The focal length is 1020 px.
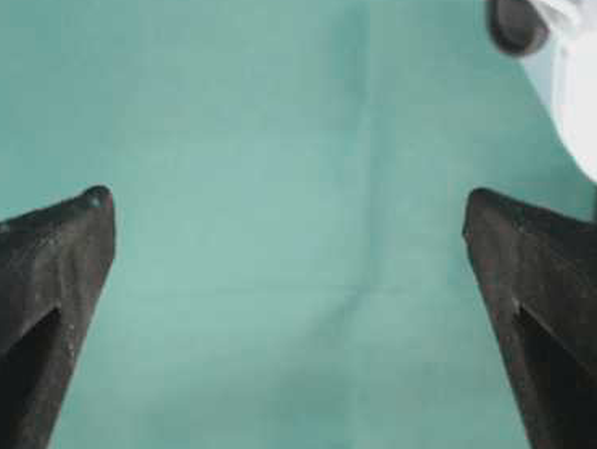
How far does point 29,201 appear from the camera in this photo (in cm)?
43.8

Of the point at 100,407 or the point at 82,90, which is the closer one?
the point at 82,90

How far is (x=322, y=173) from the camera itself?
1.428 feet

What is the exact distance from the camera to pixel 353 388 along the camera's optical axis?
0.490 meters

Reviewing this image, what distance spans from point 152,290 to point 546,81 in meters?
0.228

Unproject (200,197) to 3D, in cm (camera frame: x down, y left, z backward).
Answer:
(-1.2, 4.2, -43.9)

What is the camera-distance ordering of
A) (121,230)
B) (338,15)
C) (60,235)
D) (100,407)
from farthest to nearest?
(100,407), (121,230), (338,15), (60,235)

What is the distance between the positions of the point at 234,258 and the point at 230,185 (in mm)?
36

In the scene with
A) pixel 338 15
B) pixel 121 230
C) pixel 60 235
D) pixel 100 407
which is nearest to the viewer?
pixel 60 235

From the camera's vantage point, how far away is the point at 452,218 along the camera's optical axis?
44.7 cm

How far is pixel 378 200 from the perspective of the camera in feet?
1.451

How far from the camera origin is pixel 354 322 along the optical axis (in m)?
0.472

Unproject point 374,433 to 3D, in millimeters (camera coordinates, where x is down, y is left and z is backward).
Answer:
(101, -37, -503)

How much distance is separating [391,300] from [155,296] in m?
0.107

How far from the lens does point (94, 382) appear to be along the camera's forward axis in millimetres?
484

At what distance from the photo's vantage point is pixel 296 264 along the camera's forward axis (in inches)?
17.99

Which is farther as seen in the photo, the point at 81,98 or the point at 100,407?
the point at 100,407

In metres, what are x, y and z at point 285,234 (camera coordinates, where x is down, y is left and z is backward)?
(0.004, 0.006, -0.449)

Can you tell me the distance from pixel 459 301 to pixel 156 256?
5.43 inches

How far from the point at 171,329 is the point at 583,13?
27.8 cm

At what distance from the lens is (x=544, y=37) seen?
0.293 meters

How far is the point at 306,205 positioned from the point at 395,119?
5.4 centimetres
